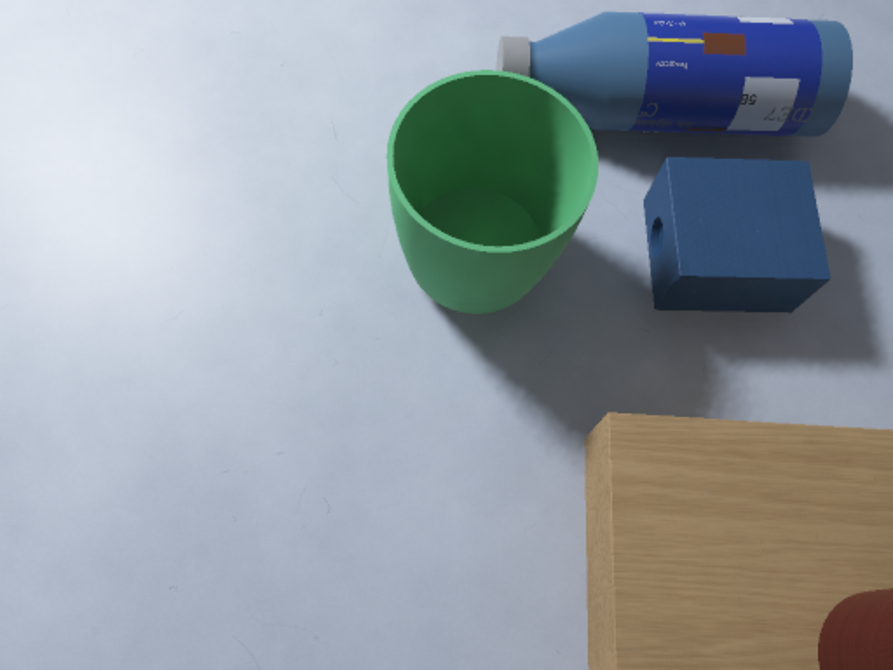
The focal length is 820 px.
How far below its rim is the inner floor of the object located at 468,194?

8cm

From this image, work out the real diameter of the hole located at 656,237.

2cm

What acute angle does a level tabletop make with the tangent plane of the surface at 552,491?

0°

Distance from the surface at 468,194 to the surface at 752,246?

14cm

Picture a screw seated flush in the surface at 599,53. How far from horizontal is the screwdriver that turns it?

59°

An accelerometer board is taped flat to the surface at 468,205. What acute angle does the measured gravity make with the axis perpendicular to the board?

0°

